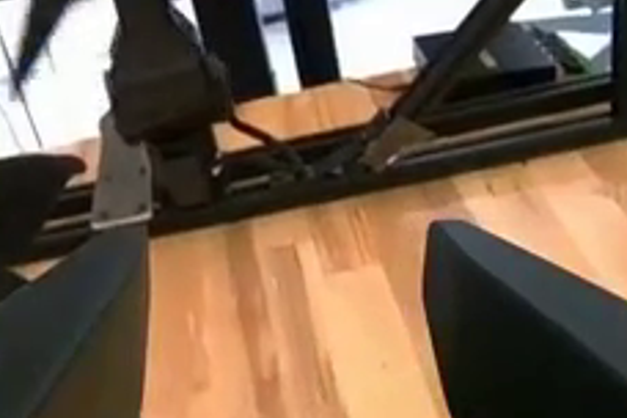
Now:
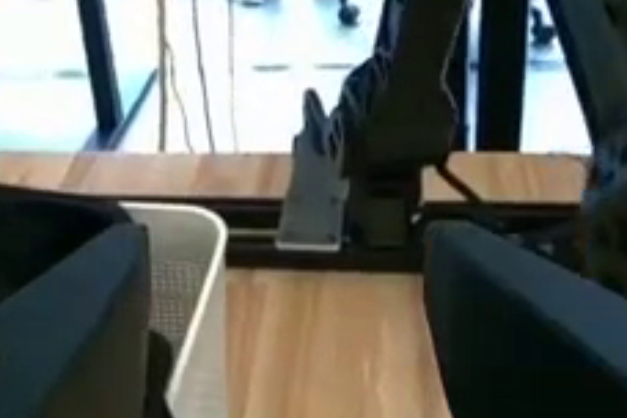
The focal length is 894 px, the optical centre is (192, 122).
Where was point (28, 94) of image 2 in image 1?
out of view
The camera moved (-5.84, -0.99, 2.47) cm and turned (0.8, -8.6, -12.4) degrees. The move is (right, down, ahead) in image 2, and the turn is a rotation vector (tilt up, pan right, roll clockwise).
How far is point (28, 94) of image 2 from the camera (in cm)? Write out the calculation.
In image 1: out of view, so can't triangulate
Estimated depth: about 289.9 cm
